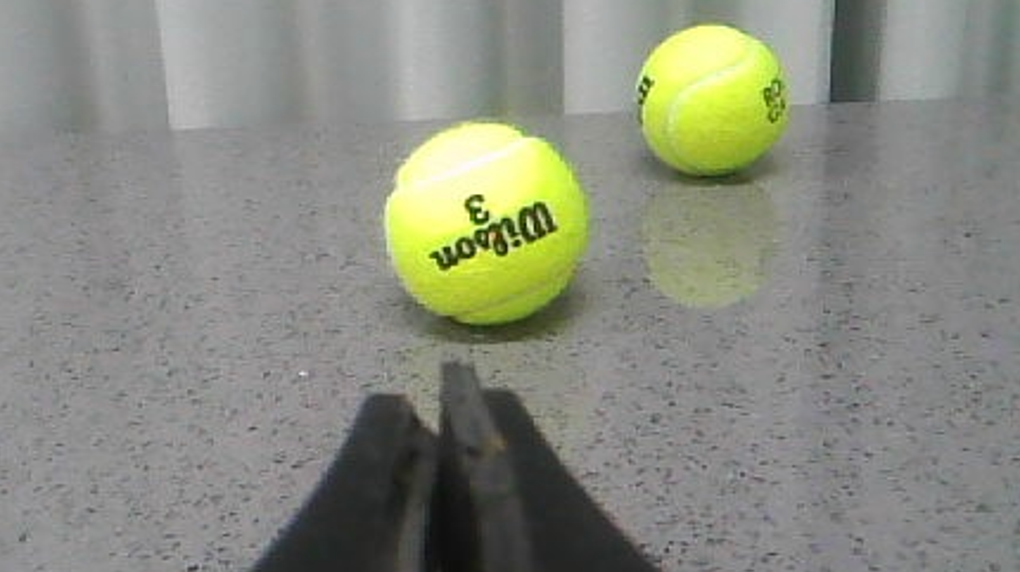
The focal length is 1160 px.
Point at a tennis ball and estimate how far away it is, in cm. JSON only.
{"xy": [487, 219], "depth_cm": 36.3}
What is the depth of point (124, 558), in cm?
28.2
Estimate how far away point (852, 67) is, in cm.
66.9
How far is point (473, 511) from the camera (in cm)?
9.6
